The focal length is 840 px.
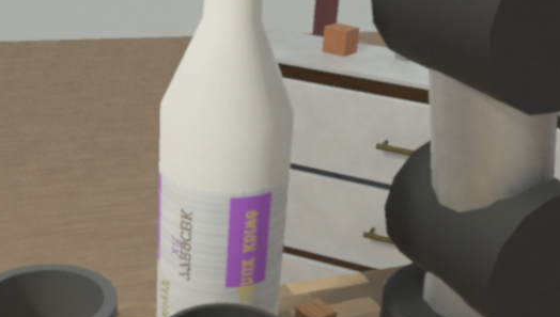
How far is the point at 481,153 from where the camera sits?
504 mm

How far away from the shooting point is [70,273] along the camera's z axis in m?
0.56

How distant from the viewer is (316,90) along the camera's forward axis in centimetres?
151.3

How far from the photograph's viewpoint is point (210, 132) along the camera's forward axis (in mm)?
443

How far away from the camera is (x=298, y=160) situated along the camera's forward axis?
61.93 inches

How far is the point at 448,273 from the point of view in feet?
1.78

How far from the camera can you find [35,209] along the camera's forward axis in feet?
9.34

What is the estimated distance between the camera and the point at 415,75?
1.59 m

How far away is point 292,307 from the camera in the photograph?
0.64m
